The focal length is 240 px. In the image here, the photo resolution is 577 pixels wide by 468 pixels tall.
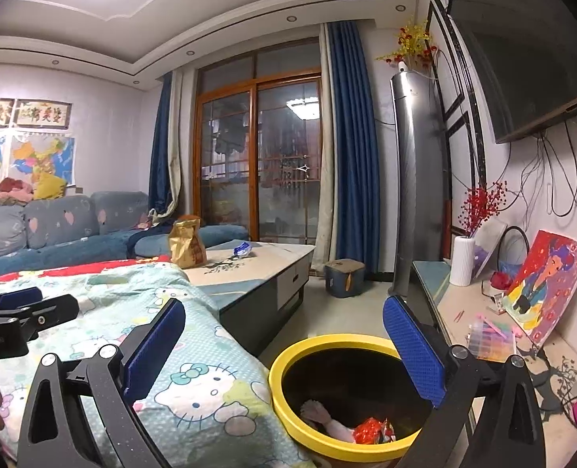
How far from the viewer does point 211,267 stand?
3.944ft

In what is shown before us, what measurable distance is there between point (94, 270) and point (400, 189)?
187.7cm

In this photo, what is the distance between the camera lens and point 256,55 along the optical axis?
7.928 feet

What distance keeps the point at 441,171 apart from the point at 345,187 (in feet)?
2.772

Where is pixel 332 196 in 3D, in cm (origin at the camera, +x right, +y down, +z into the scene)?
(37.9, -32.3, 208.5)

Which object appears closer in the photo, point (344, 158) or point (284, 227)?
point (344, 158)

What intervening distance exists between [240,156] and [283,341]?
2.163 m

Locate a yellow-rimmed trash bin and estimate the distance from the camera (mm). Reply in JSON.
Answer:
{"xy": [280, 363], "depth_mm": 324}

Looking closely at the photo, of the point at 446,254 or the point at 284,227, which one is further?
the point at 284,227

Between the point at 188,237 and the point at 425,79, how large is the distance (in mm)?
2012

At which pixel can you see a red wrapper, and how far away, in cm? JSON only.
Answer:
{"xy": [371, 430], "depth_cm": 31.8}

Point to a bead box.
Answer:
[492,339]

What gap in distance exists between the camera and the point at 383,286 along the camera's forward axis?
1.972 meters

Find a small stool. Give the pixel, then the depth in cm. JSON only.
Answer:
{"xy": [343, 278], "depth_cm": 178.7}

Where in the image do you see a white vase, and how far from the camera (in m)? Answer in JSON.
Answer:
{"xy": [462, 260], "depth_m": 0.786}

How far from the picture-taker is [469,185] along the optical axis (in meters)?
1.192

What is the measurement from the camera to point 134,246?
1.967 m

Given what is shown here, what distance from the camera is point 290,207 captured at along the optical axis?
8.588 ft

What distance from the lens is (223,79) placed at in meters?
2.636

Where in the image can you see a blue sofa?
(63,236)

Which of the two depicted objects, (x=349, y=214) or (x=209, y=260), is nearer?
(x=209, y=260)

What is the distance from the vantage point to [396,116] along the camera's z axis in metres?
1.611

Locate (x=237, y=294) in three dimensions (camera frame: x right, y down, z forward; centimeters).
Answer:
(-18.8, 22.4, 86.4)
